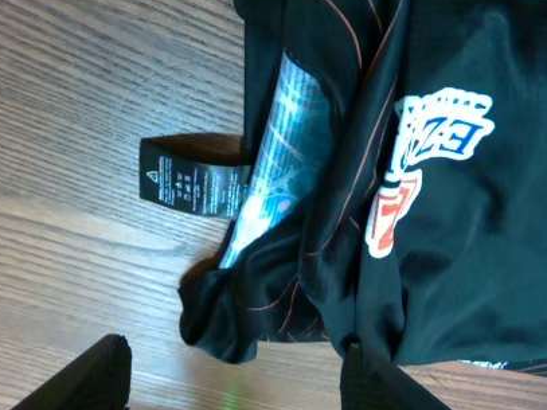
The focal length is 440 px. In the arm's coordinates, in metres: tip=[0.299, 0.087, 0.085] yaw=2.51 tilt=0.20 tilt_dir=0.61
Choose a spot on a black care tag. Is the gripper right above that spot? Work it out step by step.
Black care tag: pixel (200, 188)
Spot straight below the gripper: (253, 153)
Offset right in the image ~ -0.021 m
Offset up in the image ~ -0.018 m
Image right, in the arm's axes = (cos(yaw), sin(yaw)) = (cos(2.51), sin(2.51)) = (-0.807, 0.590)
Image up, in the arm's axes = (-sin(yaw), cos(yaw)) = (-0.590, -0.807)
Move = offset right * image right + offset up * image up = -0.021 * (-0.807, 0.590) + (-0.018) * (-0.590, -0.807) = (0.028, 0.002) m
Target = tip + move = (0.299, 0.087) + (0.028, 0.002) = (0.327, 0.089) m
Distance to move = sqrt(0.028**2 + 0.002**2) = 0.028 m
Lined up (within 0.02 m)? 0.028 >= 0.02, so no
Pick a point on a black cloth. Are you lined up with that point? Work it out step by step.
Black cloth: pixel (520, 276)
Spot straight below the gripper: (253, 153)
Offset right in the image ~ 0.113 m
Offset up in the image ~ -0.048 m
Image right, in the arm's axes = (cos(yaw), sin(yaw)) = (cos(2.51), sin(2.51)) = (-0.807, 0.590)
Image up, in the arm's axes = (-sin(yaw), cos(yaw)) = (-0.590, -0.807)
Move = offset right * image right + offset up * image up = 0.113 * (-0.807, 0.590) + (-0.048) * (-0.590, -0.807) = (-0.063, 0.105) m
Target = tip + move = (0.299, 0.087) + (-0.063, 0.105) = (0.236, 0.192) m
Distance to move = sqrt((-0.063)**2 + 0.105**2) = 0.122 m
Lined up (within 0.02 m)? 0.122 >= 0.02, so no
